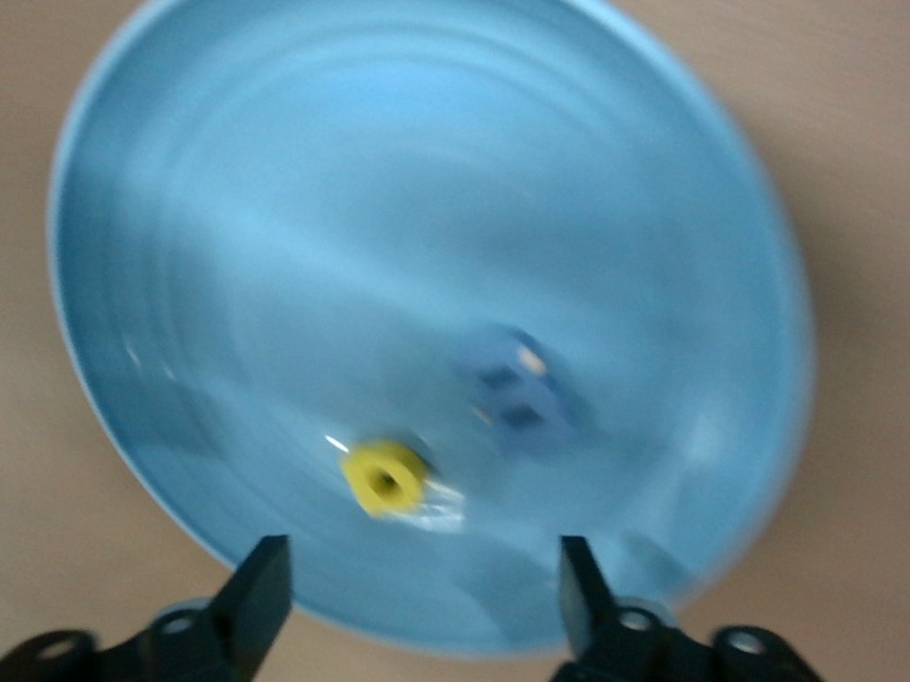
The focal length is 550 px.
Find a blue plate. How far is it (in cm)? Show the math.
Pixel: (314, 198)
Edges: (64, 327), (809, 327)
Size in the image = 809 − 64 = 745 px
True size ≈ 20.3 cm
Depth = focal length × true size ÷ size in the image = 550 × 20.3 ÷ 745 = 15.0 cm
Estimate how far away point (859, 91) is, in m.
0.114
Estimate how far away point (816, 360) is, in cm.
13.9
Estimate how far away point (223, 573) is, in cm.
23.3
